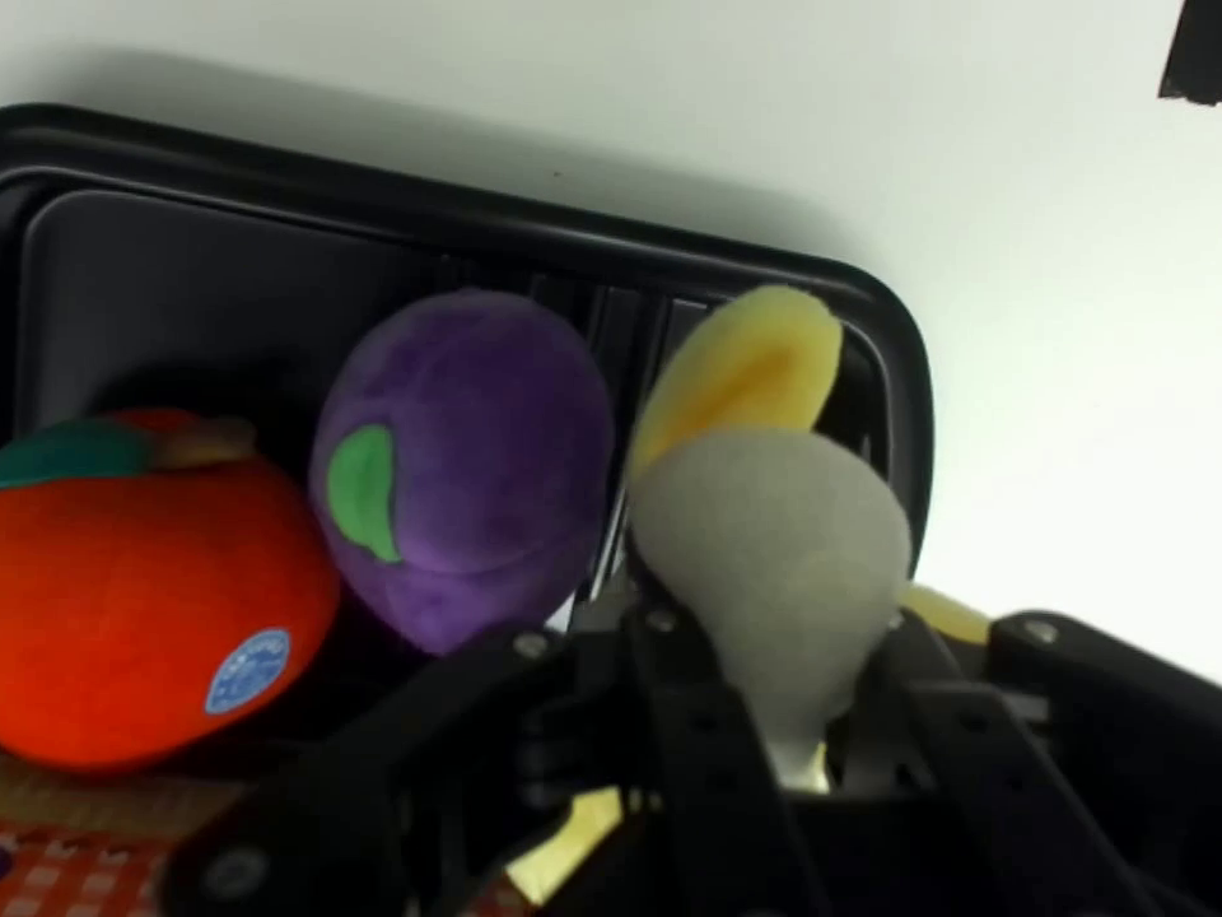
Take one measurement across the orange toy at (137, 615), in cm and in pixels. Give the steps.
True span ≈ 7.2 cm
Endpoints: (46, 431), (198, 736)
Span in the image = √((198 − 46)² + (736 − 431)²) = 341 px
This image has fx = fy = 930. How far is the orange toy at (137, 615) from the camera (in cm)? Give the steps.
Depth = focal length × true span ÷ span in the image = 930 × 7.2 ÷ 341 = 19.6 cm
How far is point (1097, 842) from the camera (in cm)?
7.8
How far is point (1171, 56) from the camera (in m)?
0.246
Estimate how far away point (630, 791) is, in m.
0.122
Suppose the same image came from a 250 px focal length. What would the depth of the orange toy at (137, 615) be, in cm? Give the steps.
Depth = focal length × true span ÷ span in the image = 250 × 7.2 ÷ 341 = 5.3 cm
